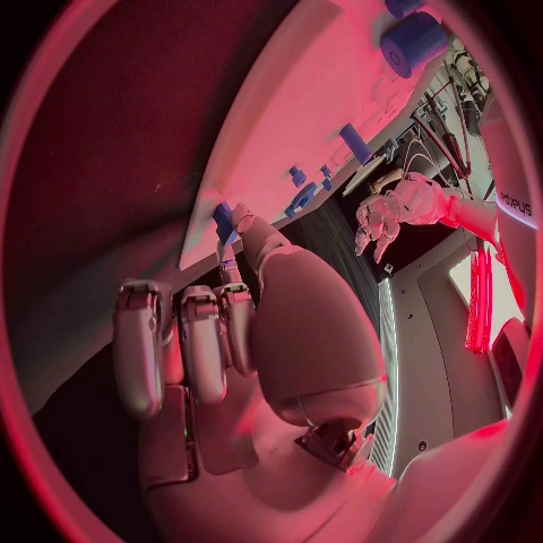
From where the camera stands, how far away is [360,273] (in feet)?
6.366

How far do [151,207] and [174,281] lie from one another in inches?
5.45

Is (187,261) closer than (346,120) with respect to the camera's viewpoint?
No

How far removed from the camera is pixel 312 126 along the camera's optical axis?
0.301ft

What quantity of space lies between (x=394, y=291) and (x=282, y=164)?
118.15 inches

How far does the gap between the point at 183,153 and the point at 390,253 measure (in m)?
3.229

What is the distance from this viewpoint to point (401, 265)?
2250mm

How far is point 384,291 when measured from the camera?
229.7 centimetres

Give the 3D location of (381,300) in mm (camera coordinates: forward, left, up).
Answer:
(2220, -2026, -415)

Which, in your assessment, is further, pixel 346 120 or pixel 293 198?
pixel 293 198

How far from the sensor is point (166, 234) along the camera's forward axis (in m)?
0.110

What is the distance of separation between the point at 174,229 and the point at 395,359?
219.4 centimetres

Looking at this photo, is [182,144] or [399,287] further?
[399,287]

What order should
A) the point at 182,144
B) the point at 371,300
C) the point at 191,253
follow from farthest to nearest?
the point at 371,300 → the point at 191,253 → the point at 182,144

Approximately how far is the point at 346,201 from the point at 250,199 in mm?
2665

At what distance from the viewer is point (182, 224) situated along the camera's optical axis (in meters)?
0.118

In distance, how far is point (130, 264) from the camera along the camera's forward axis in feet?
0.312

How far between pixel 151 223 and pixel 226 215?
0.059m

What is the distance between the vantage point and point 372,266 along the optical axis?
2410mm

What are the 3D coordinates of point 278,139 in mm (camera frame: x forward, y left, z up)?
(84, -8, 67)

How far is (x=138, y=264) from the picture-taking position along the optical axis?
0.104 m

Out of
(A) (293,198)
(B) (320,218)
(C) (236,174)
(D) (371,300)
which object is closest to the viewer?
(C) (236,174)

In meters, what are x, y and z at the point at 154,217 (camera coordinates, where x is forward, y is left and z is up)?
(0.086, 0.078, 0.030)
